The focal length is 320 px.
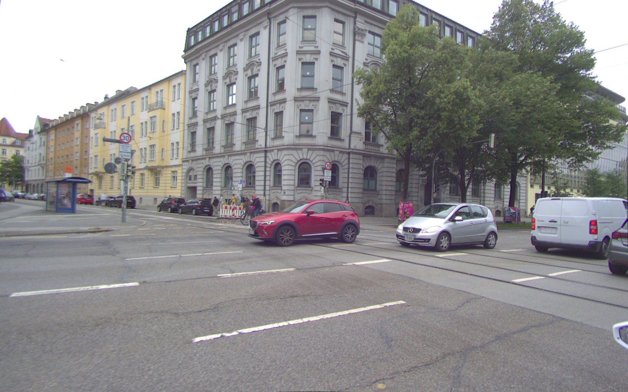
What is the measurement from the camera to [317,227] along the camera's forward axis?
11.2 metres

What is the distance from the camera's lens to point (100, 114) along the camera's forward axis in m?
59.2

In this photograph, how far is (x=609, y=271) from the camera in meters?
6.98

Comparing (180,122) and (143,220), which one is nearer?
(143,220)

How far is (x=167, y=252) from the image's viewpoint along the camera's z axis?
810 centimetres

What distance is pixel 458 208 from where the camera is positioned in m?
10.8

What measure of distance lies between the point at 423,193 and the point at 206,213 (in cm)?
2375

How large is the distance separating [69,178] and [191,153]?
16.8 metres

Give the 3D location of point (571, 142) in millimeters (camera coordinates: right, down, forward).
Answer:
(20646, -4381, 26105)

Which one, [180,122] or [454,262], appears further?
[180,122]

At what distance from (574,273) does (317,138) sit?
23.8 metres

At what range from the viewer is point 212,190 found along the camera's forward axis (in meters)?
36.7

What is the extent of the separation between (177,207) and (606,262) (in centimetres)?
2987

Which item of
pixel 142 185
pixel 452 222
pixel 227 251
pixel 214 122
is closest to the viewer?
pixel 227 251

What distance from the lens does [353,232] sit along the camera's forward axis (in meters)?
12.0

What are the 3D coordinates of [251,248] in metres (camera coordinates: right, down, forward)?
(-1.83, 1.35, 9.09)

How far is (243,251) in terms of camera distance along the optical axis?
856 centimetres

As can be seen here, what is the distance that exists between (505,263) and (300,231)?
6.01m

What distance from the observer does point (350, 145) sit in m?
30.1

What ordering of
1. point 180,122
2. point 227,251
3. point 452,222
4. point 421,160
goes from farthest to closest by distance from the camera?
point 180,122 → point 421,160 → point 452,222 → point 227,251

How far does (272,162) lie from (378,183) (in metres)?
10.8

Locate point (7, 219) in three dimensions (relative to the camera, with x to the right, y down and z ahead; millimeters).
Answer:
(-14857, 982, 15458)

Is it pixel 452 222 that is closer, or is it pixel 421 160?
pixel 452 222
